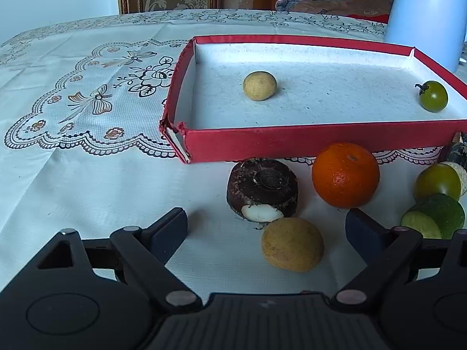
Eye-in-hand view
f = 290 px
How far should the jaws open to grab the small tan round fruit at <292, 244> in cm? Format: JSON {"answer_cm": 3.2}
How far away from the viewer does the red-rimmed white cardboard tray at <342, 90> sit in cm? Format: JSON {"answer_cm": 30.7}
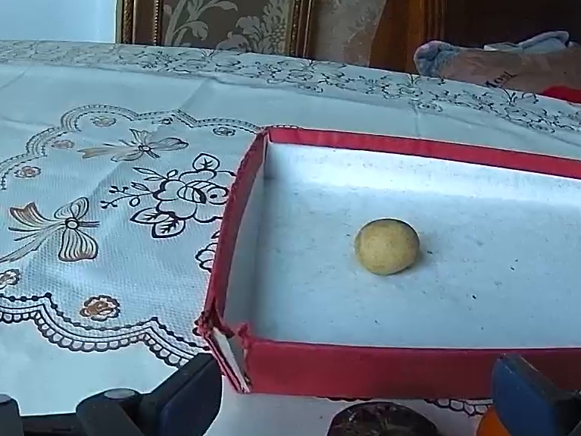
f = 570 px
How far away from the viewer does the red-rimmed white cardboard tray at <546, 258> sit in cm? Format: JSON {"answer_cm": 31.9}
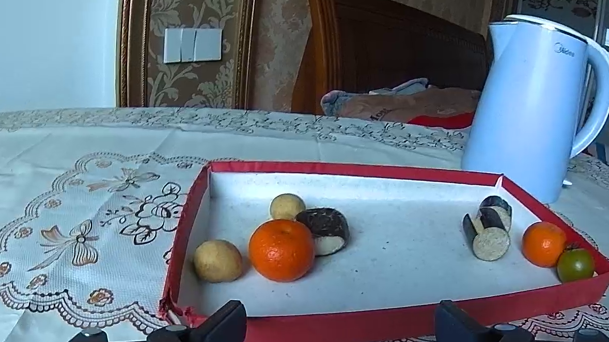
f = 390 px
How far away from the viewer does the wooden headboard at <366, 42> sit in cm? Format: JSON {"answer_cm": 134.6}
